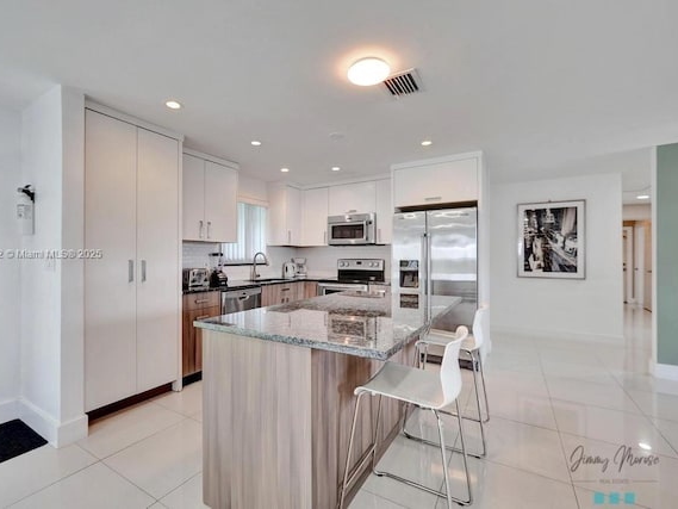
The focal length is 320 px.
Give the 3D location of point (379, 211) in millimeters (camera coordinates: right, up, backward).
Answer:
(562, 605, -4528)

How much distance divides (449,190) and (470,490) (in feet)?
9.51

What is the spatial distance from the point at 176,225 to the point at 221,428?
6.49 feet

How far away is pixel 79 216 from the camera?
2.16 metres

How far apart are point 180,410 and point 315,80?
8.84ft

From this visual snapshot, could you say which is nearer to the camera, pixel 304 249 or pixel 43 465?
pixel 43 465

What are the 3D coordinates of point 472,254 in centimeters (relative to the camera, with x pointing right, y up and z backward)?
(145, 0, -355)

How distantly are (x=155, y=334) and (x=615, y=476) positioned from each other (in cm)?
330

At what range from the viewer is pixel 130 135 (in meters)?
2.52

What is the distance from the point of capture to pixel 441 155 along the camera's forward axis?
146 inches

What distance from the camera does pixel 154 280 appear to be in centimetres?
269

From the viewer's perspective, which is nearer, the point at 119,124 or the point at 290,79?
the point at 290,79

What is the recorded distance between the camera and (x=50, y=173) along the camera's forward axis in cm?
215

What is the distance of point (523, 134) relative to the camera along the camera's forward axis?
3063 millimetres

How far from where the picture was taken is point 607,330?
4654 millimetres

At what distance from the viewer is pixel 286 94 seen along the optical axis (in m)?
2.26

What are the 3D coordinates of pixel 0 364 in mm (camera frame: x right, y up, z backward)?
(-2530, -818, -2301)

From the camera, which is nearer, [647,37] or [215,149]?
[647,37]

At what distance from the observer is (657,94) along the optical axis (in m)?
2.35

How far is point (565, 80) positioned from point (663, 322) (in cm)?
292

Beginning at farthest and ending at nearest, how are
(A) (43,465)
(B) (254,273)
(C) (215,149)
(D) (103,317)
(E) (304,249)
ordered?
1. (E) (304,249)
2. (B) (254,273)
3. (C) (215,149)
4. (D) (103,317)
5. (A) (43,465)

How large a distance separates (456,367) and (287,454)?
85 centimetres

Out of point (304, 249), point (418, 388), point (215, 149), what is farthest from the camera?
point (304, 249)
